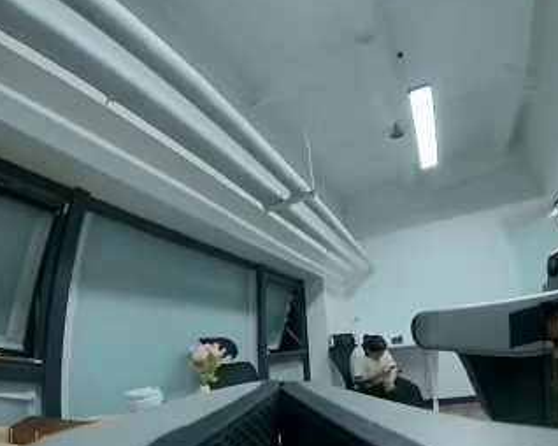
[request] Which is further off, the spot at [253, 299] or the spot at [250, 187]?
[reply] the spot at [253, 299]
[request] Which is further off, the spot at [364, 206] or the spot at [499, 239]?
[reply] the spot at [364, 206]
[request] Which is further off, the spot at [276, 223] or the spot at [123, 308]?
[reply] the spot at [276, 223]
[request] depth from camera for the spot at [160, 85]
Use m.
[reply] approximately 1.16 m
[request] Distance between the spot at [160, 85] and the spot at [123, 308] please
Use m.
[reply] approximately 1.23 m
